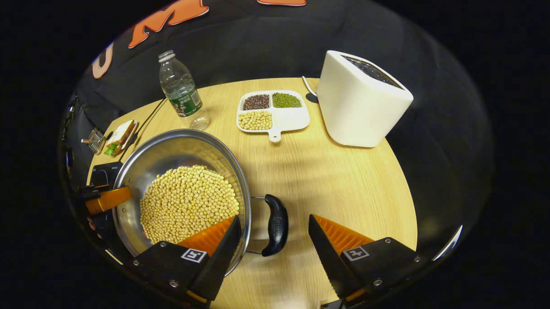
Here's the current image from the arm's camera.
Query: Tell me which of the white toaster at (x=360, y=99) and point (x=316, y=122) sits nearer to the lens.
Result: The white toaster at (x=360, y=99)
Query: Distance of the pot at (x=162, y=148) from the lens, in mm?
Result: 204 millimeters
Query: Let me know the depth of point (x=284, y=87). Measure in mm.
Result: 427 millimeters
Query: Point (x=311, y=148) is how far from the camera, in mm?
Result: 279 millimeters
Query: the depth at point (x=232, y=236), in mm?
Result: 106 millimeters
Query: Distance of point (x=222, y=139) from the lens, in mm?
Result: 301 millimeters
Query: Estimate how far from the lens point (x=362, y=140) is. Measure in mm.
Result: 265 millimeters
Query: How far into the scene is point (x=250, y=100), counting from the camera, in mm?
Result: 368 millimeters
